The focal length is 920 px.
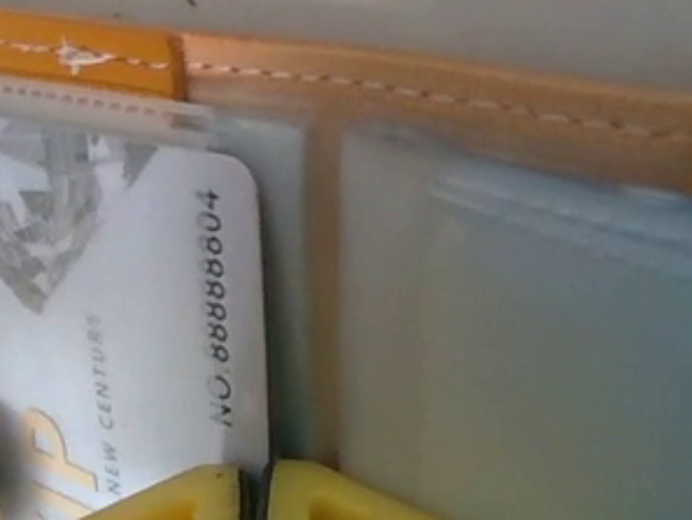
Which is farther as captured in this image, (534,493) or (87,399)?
(87,399)

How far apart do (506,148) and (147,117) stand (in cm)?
3.3

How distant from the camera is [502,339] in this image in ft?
0.254

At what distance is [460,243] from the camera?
7.6cm

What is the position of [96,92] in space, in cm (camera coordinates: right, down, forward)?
(-2.4, -1.6, 8.6)

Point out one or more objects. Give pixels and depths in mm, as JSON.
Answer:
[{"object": "pale grey credit card", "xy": [66, 273], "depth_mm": 95}]

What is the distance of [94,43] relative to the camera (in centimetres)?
8.5

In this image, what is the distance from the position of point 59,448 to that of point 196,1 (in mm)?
56

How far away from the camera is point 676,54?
65 millimetres

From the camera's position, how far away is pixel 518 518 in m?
0.082

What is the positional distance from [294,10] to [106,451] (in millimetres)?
55

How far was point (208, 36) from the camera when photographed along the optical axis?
0.264 feet

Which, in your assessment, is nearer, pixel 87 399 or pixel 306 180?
pixel 306 180

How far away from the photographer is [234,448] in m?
0.093

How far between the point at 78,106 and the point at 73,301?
2.2 cm

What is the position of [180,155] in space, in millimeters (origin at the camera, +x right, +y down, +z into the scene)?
(-15, -10, 83)

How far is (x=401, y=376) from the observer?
3.30 inches
